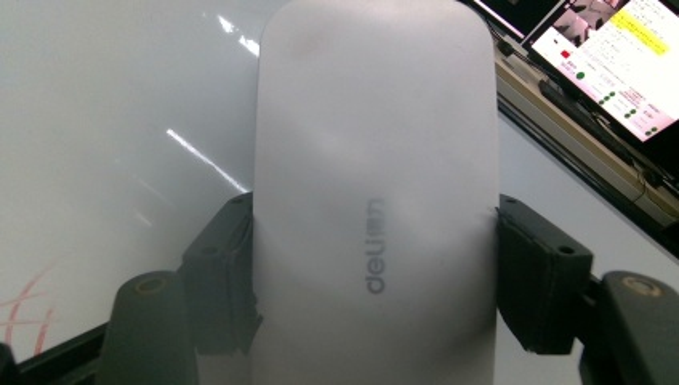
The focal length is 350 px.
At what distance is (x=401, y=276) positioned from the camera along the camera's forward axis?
0.083 metres

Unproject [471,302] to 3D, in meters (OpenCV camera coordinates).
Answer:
(0.032, 0.027, 0.085)

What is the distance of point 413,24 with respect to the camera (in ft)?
0.291

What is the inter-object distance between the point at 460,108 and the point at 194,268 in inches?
2.81

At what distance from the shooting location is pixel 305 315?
0.083 m

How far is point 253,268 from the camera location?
8.4 cm

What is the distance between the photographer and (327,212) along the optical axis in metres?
0.083

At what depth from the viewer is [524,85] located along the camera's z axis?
1.213 metres

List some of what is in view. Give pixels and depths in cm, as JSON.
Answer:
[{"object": "white eraser", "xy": [372, 183], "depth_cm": 8.4}]

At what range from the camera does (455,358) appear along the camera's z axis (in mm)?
85

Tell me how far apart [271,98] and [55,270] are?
9.5cm

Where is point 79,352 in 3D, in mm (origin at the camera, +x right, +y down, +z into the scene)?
(-44, 27, 59)

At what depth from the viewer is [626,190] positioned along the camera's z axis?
44.46 inches

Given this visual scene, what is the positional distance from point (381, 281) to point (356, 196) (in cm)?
2.1

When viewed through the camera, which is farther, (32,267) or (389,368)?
(32,267)

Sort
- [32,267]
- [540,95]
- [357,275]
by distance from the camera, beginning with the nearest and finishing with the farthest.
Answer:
[357,275] < [32,267] < [540,95]

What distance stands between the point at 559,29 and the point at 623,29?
193mm

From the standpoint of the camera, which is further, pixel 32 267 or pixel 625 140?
pixel 625 140
